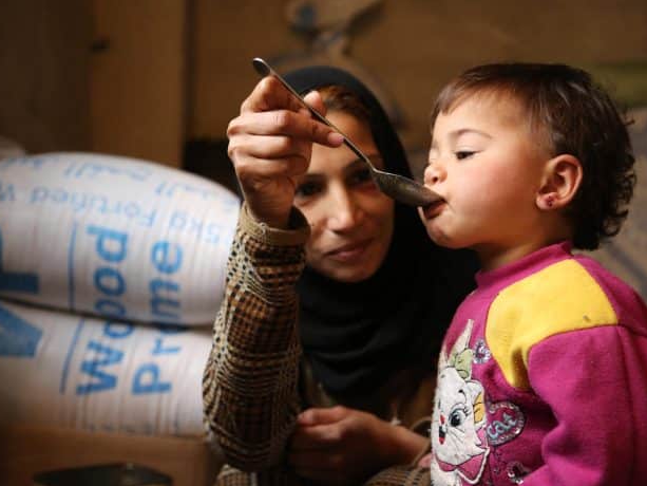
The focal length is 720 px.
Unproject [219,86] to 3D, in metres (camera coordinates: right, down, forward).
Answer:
(-0.29, -0.44, 2.00)

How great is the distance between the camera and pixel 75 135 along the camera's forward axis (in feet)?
5.98

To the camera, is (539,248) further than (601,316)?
Yes

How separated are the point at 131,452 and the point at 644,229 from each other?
130 centimetres

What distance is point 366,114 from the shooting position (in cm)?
101

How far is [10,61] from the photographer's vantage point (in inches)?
59.4

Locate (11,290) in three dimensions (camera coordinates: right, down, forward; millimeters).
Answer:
(-502, 75, 1148)

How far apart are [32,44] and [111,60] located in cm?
30

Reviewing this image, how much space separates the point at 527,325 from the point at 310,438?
439 mm

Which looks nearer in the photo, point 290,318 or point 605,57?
point 290,318

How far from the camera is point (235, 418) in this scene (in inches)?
34.3

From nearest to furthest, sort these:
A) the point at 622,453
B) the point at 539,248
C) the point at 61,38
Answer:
the point at 622,453
the point at 539,248
the point at 61,38

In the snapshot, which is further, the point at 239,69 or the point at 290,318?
the point at 239,69

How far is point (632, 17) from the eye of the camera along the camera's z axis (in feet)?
6.43

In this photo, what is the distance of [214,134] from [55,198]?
0.91m

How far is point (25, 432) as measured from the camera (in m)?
1.11

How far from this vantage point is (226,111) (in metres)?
2.00

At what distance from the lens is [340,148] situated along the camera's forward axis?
92 centimetres

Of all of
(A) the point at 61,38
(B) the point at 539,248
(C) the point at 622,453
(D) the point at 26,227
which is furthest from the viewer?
(A) the point at 61,38

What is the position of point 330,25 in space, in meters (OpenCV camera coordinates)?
(0.02, -0.58, 1.94)

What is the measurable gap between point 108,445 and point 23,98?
33.0 inches

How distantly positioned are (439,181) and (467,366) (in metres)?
0.18

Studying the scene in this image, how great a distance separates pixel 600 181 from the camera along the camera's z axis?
693 mm
